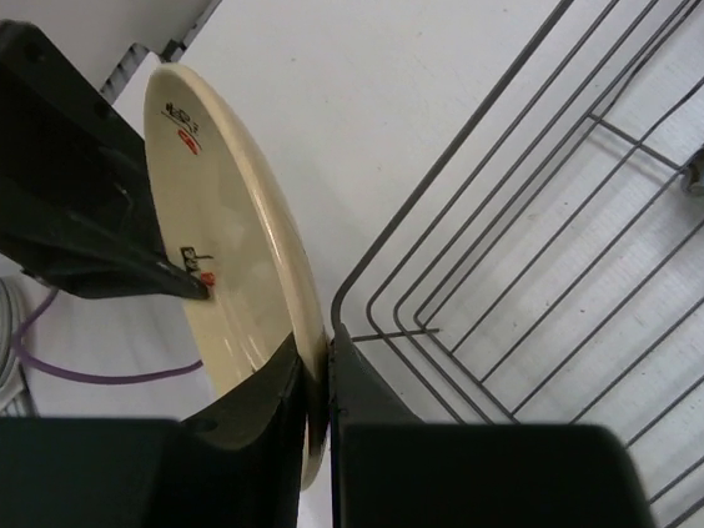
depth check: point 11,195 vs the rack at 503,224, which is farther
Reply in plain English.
Of point 11,195 and the rack at 503,224, the camera is farther from the rack at 503,224.
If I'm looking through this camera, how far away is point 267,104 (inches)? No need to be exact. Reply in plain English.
From where the picture was taken, point 267,104 is about 21 inches away.
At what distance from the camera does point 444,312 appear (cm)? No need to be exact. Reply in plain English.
Point 444,312 appears at a camera distance of 40 centimeters.
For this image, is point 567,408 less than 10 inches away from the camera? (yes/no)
no
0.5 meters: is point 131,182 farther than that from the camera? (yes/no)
no
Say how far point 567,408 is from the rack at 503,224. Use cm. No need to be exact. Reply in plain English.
distance from point 567,408 to the rack at 503,224 is roughly 14 centimeters
